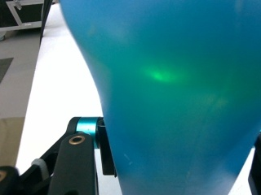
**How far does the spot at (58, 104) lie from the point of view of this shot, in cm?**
approximately 25 cm

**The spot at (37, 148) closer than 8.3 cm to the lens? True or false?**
false

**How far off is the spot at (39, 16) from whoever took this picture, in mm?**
approximately 1697 mm

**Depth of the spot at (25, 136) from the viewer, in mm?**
approximately 213 mm

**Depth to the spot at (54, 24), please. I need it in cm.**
approximately 45 cm

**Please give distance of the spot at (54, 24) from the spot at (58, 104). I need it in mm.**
approximately 294 mm

